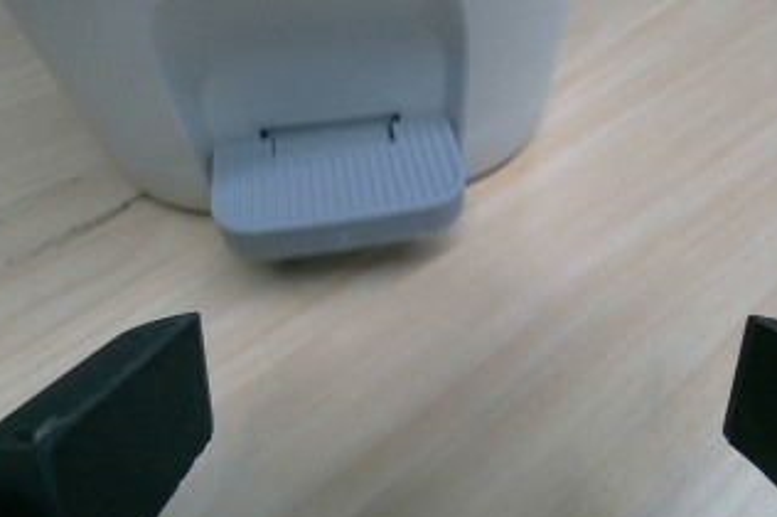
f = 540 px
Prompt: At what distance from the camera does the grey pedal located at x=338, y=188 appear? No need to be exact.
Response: 14 centimeters, roughly.

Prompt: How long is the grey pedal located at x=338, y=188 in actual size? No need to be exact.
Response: 7 centimeters or so.

